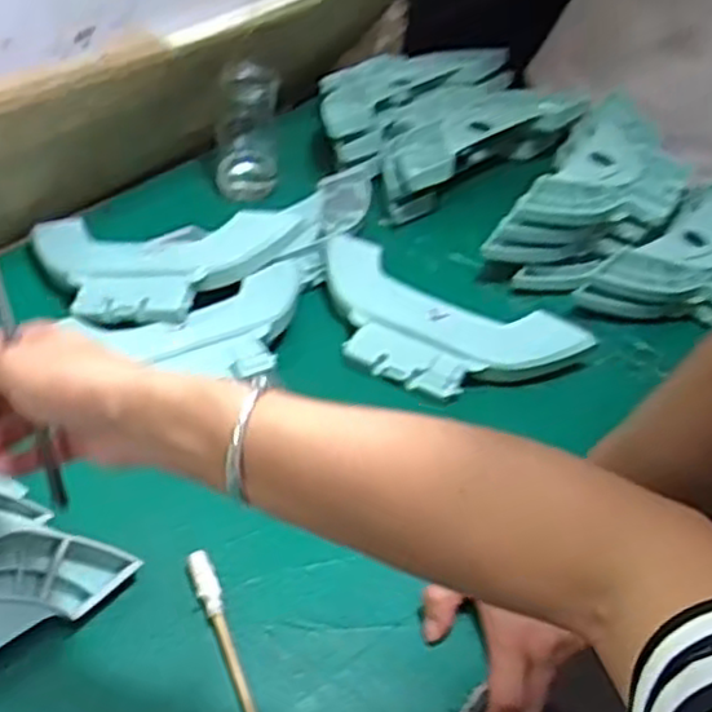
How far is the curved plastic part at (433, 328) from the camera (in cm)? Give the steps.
Edge pixels: (325, 243), (593, 349)
Physical size ≈ 24.4 cm
Size in pixels = √((593 - 325)² + (349 - 243)²) = 288 px
Focal length ≈ 860 px
Distance = focal length × physical size / size in pixels = 860 × 24.4 / 288 = 72.9 cm
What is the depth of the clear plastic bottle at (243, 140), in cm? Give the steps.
Edge pixels: (248, 60), (245, 204)
Physical size ≈ 14.5 cm
Size in pixels = √((248 - 245)² + (204 - 60)²) = 144 px
Distance = focal length × physical size / size in pixels = 860 × 14.5 / 144 = 86.6 cm
